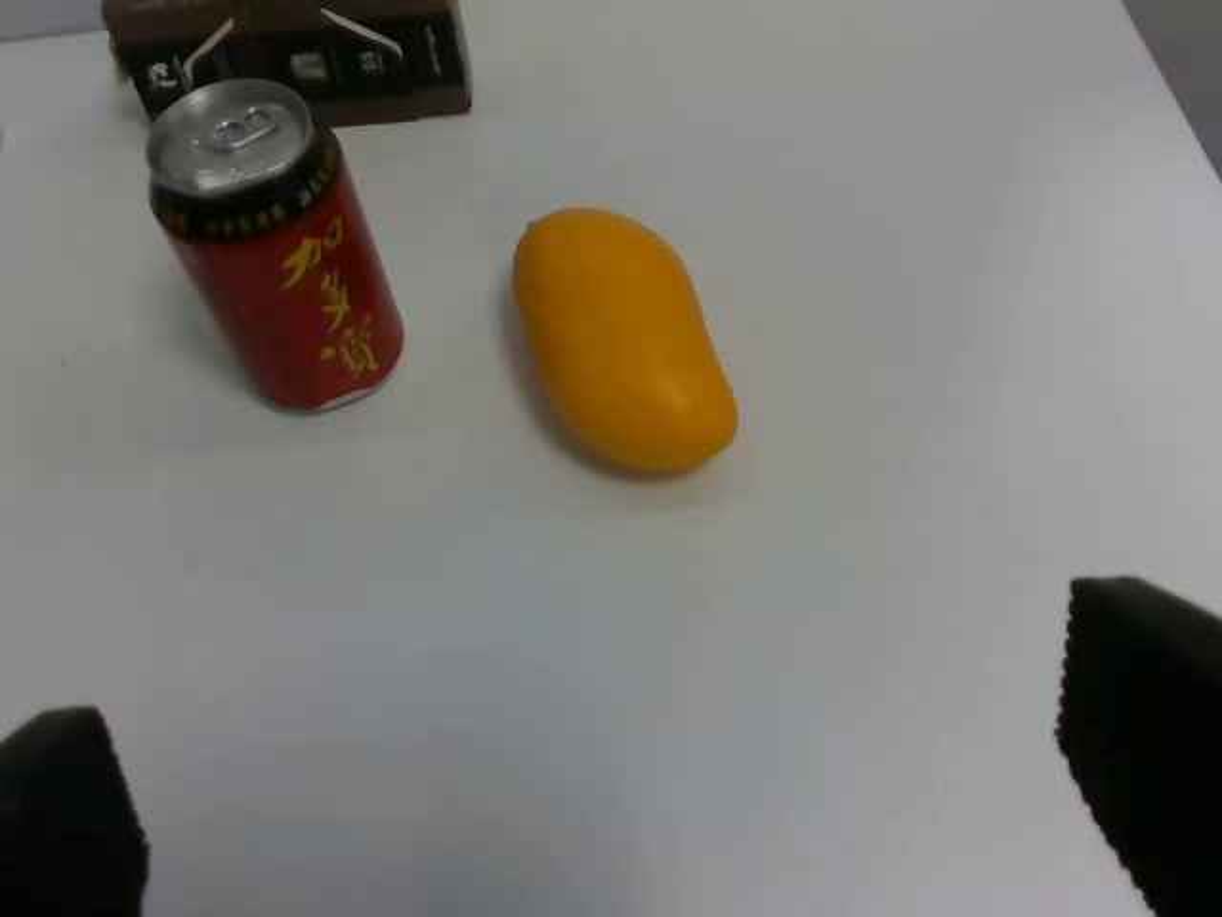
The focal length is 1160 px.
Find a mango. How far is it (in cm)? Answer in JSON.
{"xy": [625, 339], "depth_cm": 40.0}
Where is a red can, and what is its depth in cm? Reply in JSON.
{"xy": [277, 241], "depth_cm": 38.0}
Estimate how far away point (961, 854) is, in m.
0.335
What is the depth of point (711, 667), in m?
0.375
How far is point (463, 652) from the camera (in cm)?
38.2
